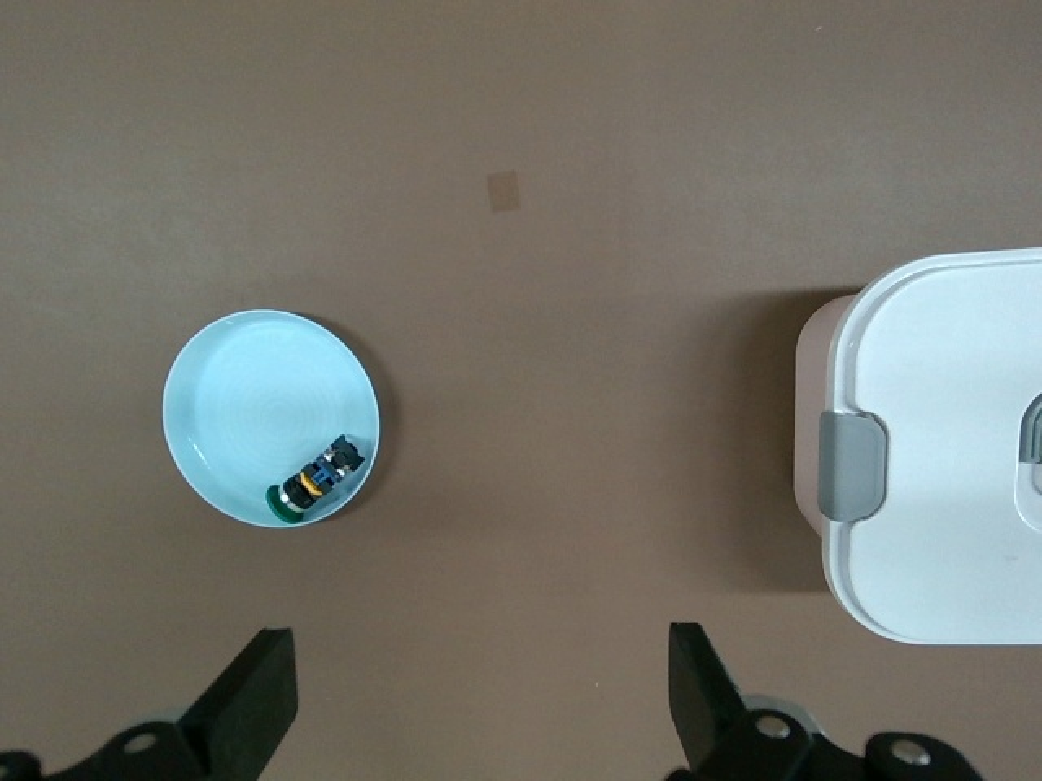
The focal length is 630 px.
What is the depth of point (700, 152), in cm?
48.2
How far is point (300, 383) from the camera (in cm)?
53.5
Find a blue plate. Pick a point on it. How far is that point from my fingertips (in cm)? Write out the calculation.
Where the fingertips would meet: at (486, 635), depth ≈ 16.4 cm
Blue plate: at (266, 386), depth ≈ 53.8 cm
Ahead = object depth − fingertip depth = 53.8 − 16.4 = 37.4 cm
Right of the fingertips ≈ -21.2 cm
Down from the fingertips ≈ -7.2 cm
Total distance = √(ahead² + right² + down²) = √(37.4² + (-21.2)² + (-7.2)²) = 43.6 cm
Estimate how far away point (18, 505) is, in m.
0.57
